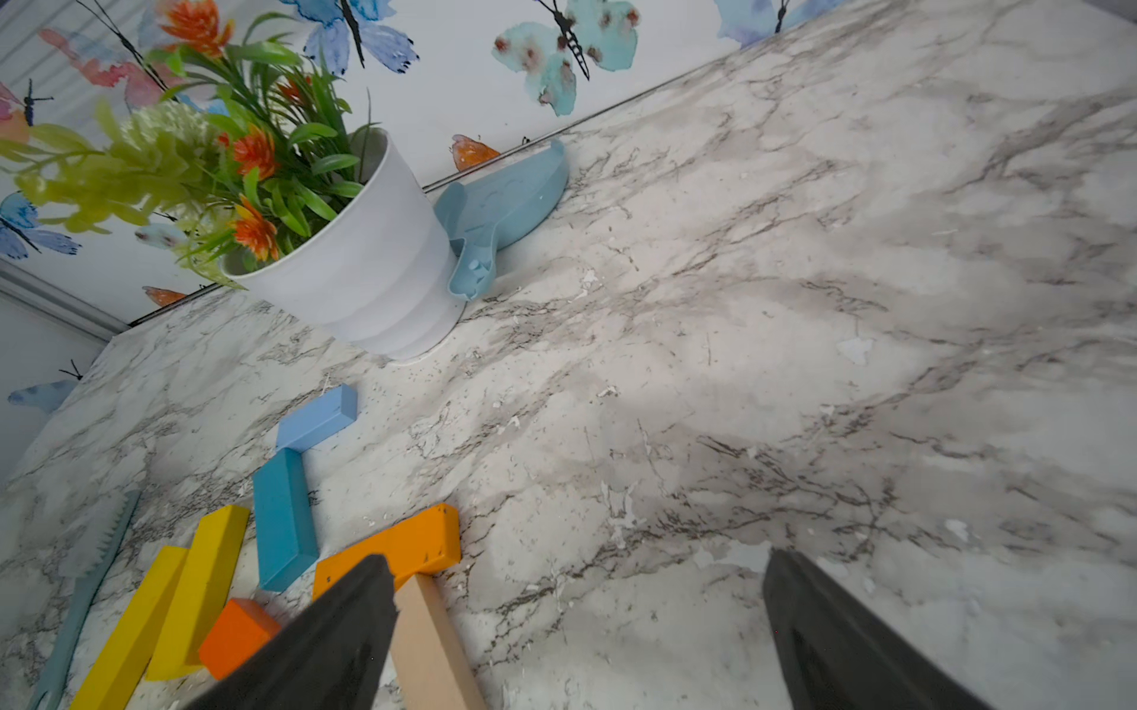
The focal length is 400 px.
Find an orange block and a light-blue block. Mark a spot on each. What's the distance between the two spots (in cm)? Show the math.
Orange block: pixel (420, 548), depth ~ 21.1 cm
Light-blue block: pixel (325, 415), depth ~ 29.8 cm
Offset in the image plane ~ 11.7 cm
Depth offset = 29.8 - 21.1 = 8.7 cm
Distance = sqrt(offset in the image plane**2 + depth offset**2) = sqrt(11.7**2 + 8.7**2) = 14.6 cm
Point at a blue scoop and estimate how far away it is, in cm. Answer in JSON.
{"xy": [515, 210], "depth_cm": 32.3}
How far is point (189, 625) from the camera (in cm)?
24.9
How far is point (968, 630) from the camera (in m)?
0.14
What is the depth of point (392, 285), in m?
0.26
